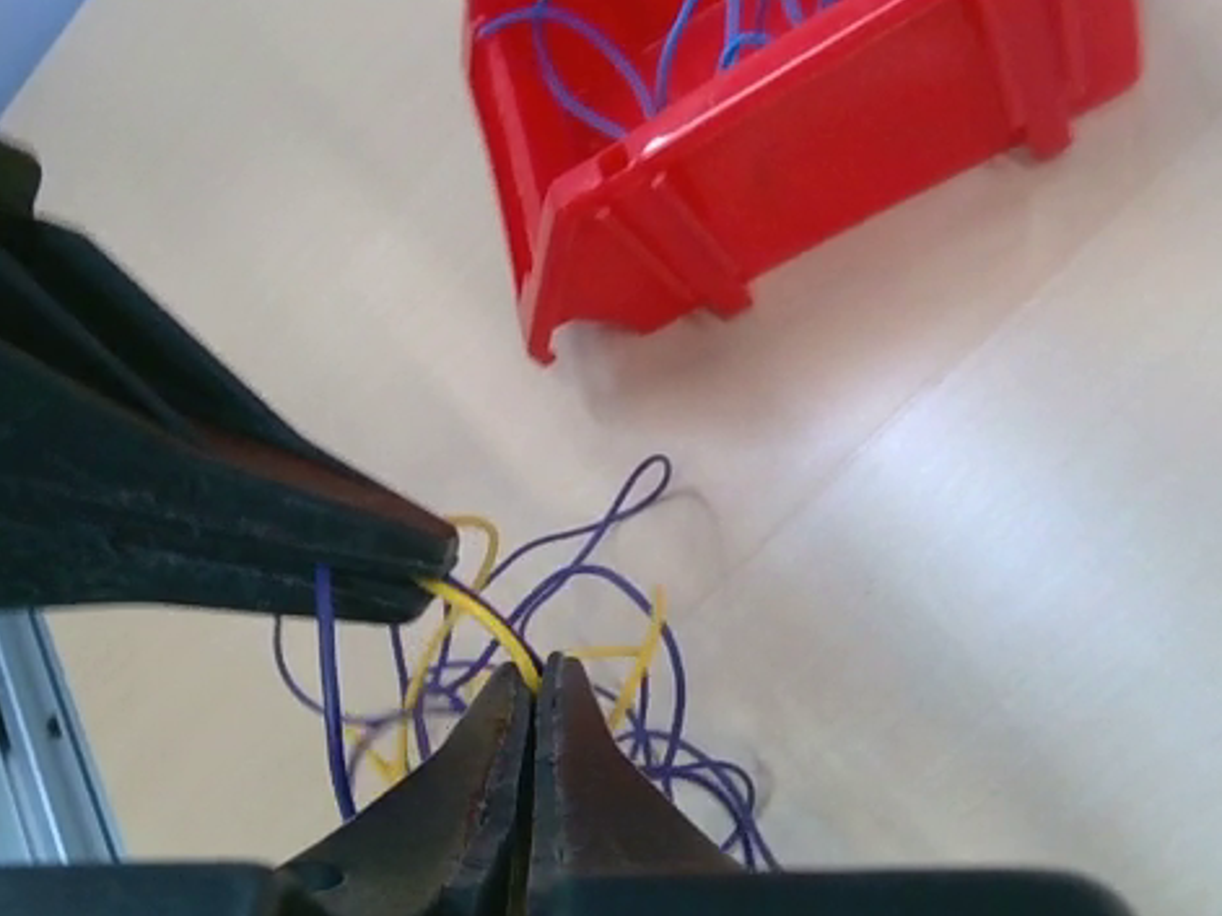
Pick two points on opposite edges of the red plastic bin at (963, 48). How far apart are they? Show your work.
True size ≈ 16.5 cm
Edges: (486, 141), (1067, 141)
Size in the image = 1067 - 486 = 581 px
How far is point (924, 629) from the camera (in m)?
0.249
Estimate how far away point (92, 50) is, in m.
0.537
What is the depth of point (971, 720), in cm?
23.9
